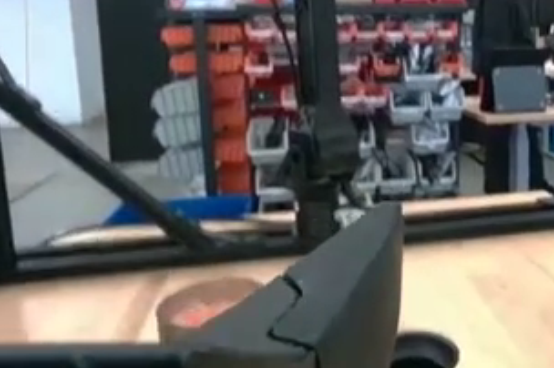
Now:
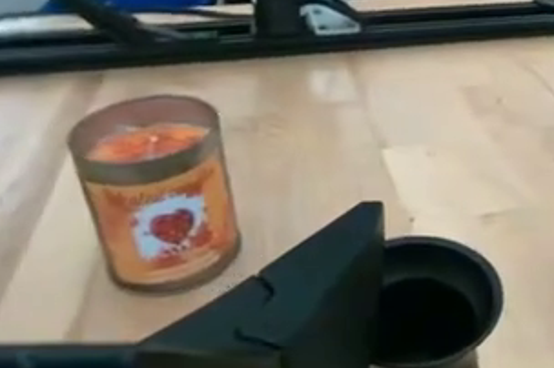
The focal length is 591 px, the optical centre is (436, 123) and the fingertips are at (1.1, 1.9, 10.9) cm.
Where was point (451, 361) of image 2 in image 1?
out of view
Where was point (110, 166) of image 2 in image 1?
[188, 329]
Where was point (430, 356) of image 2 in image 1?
out of view
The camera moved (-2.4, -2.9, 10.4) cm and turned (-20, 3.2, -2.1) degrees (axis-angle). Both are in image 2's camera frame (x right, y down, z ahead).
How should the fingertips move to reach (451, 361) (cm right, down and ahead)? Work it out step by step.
In image 1: out of view, so can't triangulate
Depth by eye ≈ 10.7 cm
Right of the camera = (x - centre x) · depth / focal length = (451 - 436) · 10.7 / 591 = 0.3 cm
Down from the camera = (y - centre y) · depth / focal length = (361 - 123) · 10.7 / 591 = 4.3 cm
Offset = (right, down, depth) - fingertips = (0.3, 4.3, 10.7) - (1.1, 1.9, 10.9) = (-0.8, 2.4, -0.2) cm
Between the fingers? no
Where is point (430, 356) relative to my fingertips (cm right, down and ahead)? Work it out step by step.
In image 1: out of view, so can't triangulate
Depth by eye ≈ 12.2 cm
Right of the camera = (x - centre x) · depth / focal length = (430 - 436) · 12.2 / 591 = -0.1 cm
Down from the camera = (y - centre y) · depth / focal length = (356 - 123) · 12.2 / 591 = 4.8 cm
Offset = (right, down, depth) - fingertips = (-0.1, 4.8, 12.2) - (1.1, 1.9, 10.9) = (-1.2, 2.9, 1.3) cm
Between the fingers? no
